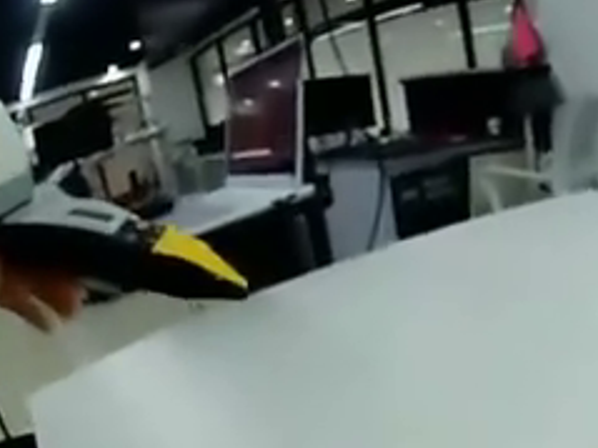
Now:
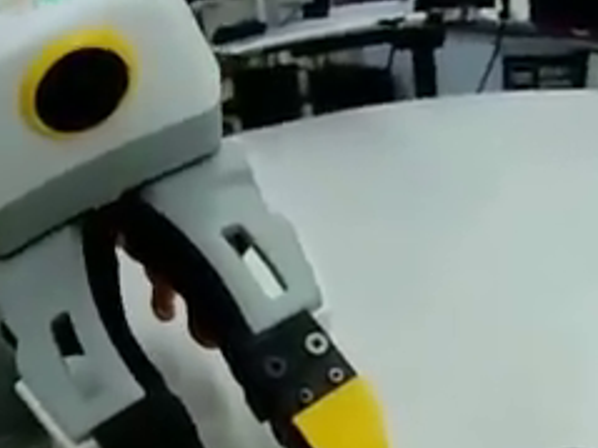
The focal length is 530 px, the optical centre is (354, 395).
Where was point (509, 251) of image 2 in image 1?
[404, 437]
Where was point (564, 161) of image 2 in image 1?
[446, 323]
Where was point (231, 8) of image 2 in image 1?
[128, 156]
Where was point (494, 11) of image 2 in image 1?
[376, 129]
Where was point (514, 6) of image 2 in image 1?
[394, 119]
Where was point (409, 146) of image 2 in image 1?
[313, 332]
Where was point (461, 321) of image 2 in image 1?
out of view
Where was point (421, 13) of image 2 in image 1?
[310, 183]
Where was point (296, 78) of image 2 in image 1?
hidden
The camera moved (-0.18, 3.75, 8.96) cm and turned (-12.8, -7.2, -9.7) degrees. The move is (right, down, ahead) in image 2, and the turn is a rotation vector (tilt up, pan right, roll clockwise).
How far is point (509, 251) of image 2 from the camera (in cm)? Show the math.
Match in image 1: (404, 437)
Lens distortion: too large to triangulate
Depth by eye ≈ 28.3 cm
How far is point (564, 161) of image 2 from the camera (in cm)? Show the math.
Match in image 1: (446, 323)
Lens distortion: too large to triangulate
Depth by eye ≈ 40.3 cm
